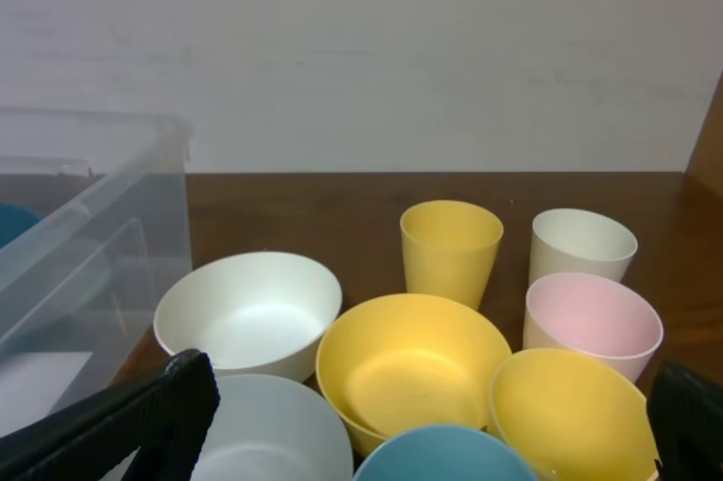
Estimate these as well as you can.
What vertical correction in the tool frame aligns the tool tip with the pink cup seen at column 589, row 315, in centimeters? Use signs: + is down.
11.0

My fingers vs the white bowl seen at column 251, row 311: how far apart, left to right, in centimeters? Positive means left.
13.8

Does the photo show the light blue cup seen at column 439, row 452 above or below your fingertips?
Below.

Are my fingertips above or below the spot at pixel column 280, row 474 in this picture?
Above.

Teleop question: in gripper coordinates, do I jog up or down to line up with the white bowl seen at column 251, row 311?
down

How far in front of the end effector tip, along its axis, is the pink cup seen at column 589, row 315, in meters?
0.184

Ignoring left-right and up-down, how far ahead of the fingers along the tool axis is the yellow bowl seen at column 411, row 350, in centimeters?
19.4

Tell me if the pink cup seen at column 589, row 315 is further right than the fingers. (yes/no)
Yes.

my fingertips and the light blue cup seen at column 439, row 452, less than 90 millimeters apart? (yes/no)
No.

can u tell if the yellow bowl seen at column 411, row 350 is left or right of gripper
left

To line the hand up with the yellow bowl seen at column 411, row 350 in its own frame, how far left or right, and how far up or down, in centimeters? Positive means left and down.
(1.1, 15.0)

